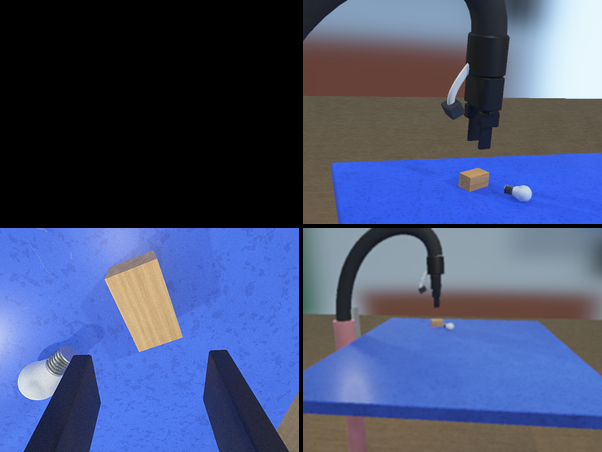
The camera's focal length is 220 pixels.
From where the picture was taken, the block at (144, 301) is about 125 millimetres away.
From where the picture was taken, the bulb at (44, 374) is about 153 millimetres away.
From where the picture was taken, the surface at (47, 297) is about 149 millimetres away.
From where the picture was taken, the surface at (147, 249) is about 137 millimetres away.
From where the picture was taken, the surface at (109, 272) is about 127 millimetres away.
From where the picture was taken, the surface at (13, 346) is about 167 millimetres away.
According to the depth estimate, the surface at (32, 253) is 134 millimetres from the camera.
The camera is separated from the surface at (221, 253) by 141 millimetres.
